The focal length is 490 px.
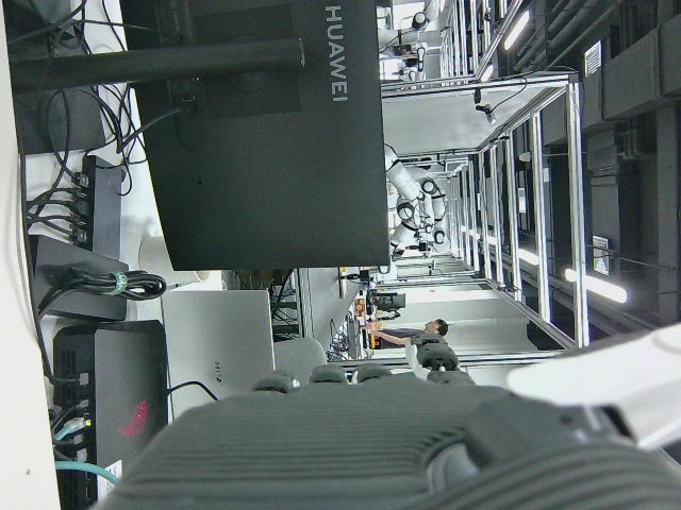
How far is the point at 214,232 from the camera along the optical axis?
740 millimetres

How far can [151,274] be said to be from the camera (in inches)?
26.76

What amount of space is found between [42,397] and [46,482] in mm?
81

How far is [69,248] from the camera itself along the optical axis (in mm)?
599

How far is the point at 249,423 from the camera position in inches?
3.89

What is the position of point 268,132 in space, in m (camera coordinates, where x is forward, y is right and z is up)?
(0.670, -0.099, 0.172)

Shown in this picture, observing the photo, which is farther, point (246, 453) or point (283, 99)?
point (283, 99)

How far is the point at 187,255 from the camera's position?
2.526 feet

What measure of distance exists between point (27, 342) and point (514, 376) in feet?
1.656

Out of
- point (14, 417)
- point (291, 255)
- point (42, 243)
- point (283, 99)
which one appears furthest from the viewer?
point (291, 255)

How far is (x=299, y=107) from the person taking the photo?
0.651m

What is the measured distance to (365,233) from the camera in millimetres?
706

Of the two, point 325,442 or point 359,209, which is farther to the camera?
point 359,209

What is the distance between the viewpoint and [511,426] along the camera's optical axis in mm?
79

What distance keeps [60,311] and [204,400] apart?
1.049 feet

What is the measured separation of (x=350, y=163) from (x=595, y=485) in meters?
0.629

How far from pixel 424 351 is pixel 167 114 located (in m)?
0.605

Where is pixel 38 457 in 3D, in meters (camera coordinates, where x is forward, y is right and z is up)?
(0.466, -0.288, -0.189)

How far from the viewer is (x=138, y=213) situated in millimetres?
840

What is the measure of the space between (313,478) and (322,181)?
2.038ft

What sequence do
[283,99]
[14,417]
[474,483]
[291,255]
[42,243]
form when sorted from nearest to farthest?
[474,483]
[14,417]
[42,243]
[283,99]
[291,255]

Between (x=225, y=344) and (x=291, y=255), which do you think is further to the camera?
(x=225, y=344)

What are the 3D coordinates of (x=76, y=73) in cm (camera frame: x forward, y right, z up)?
(56.3, -30.4, 21.2)
